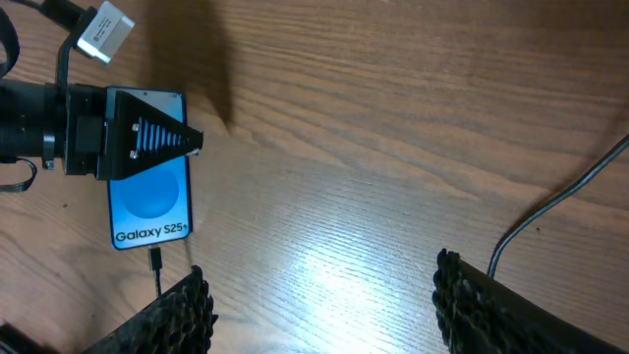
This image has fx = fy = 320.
Query: What is the projected distance from the fingertips to the phone at (149, 196) along the approach direction? Tell me briefly.
Result: Around 20.2 cm to go.
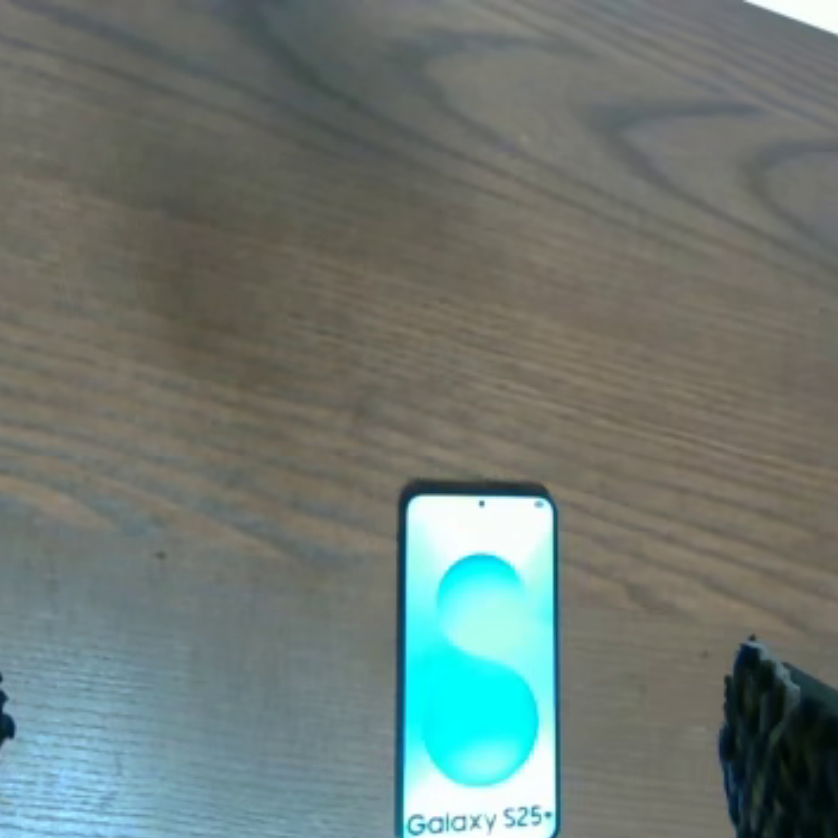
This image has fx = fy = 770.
Query: What is the projected distance from the fingertips to the phone at (475, 668) along the approach direction? Tell me briefly.
Result: Around 19.3 cm to go.
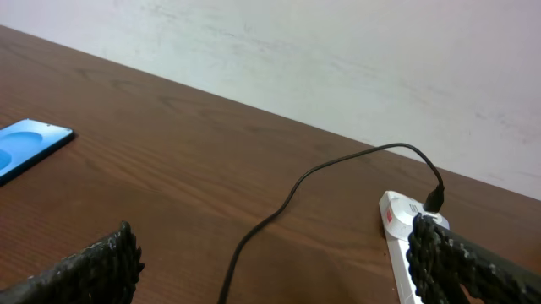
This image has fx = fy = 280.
Query: What is the projected distance from the fingertips to the phone at (32, 138) along the approach direction? Tell me briefly.
Result: Around 25.3 cm to go.
